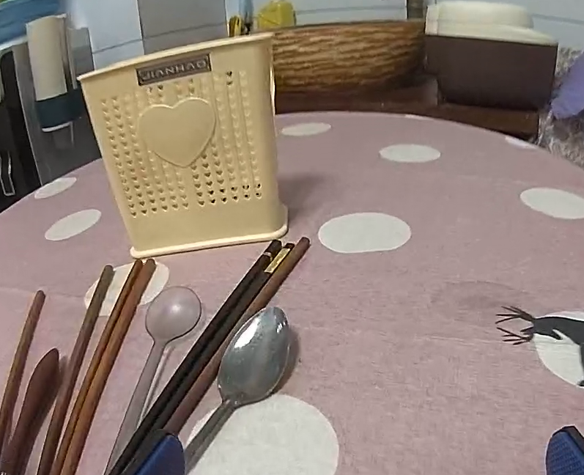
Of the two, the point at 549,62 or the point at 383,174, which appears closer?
the point at 383,174

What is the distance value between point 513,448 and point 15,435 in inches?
9.78

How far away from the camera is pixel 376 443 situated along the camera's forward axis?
175mm

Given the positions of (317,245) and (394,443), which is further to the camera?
(317,245)

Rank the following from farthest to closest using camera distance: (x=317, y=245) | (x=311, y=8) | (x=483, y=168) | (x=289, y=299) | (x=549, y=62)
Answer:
(x=311, y=8) → (x=549, y=62) → (x=483, y=168) → (x=317, y=245) → (x=289, y=299)

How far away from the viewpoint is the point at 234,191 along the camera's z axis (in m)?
0.336

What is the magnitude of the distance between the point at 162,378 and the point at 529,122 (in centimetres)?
69.5

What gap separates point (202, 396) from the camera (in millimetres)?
214

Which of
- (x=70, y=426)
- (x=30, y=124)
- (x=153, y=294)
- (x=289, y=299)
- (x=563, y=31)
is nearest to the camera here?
(x=70, y=426)

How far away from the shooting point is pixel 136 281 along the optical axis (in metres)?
0.315

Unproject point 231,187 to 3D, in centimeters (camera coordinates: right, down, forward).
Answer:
(-4.6, -3.8, 33.4)

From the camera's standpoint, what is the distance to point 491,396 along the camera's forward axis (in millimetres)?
186

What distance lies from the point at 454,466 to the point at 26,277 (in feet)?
1.247

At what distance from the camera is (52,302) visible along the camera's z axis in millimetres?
319

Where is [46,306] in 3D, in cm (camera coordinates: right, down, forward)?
(-19.5, 4.6, 31.5)

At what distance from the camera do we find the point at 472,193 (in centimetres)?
38.9

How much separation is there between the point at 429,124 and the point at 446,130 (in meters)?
0.036

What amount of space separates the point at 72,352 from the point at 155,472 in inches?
7.85

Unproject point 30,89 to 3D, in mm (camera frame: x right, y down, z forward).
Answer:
(-543, -318, 780)

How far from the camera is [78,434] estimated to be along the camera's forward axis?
0.645 feet

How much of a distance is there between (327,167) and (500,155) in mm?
201

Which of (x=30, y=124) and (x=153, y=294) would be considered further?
(x=30, y=124)

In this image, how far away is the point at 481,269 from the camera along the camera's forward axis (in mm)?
281
